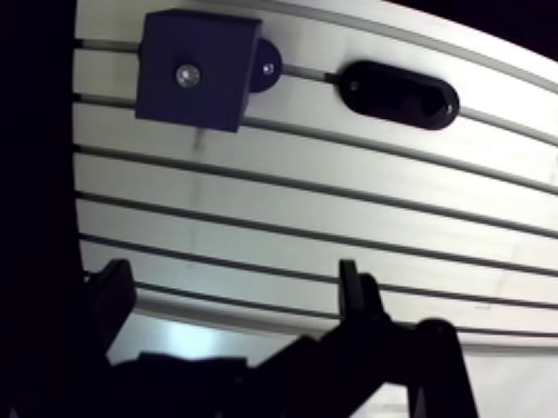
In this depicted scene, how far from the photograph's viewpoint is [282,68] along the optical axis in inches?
13.39

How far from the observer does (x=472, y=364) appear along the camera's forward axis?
19.10 inches

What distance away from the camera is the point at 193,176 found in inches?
15.09

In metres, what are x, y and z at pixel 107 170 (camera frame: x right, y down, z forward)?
(-0.163, -0.037, 0.382)

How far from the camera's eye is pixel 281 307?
0.46 metres

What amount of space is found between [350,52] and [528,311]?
381 millimetres

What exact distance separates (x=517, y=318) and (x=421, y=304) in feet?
0.46

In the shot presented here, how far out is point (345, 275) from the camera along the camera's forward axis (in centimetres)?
15.0

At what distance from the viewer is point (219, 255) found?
16.69 inches

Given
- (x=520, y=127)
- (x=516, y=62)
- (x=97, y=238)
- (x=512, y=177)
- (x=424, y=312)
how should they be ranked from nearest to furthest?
(x=516, y=62)
(x=520, y=127)
(x=512, y=177)
(x=97, y=238)
(x=424, y=312)

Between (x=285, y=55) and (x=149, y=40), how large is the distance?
0.380 feet

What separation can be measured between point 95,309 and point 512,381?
0.58 meters

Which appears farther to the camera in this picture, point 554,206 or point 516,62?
point 554,206

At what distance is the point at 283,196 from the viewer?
390 millimetres

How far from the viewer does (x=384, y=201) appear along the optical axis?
1.295ft

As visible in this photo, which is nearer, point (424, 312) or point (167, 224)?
point (167, 224)

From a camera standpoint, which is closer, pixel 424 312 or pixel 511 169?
pixel 511 169

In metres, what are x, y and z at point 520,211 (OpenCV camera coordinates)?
(0.247, 0.002, 0.387)

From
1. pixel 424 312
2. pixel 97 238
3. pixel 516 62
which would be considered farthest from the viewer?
pixel 424 312

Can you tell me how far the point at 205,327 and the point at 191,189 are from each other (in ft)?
0.54

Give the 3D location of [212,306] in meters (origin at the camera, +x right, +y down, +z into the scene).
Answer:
(-0.074, 0.106, 0.458)

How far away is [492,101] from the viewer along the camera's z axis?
336 millimetres

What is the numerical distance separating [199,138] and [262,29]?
4.27 inches
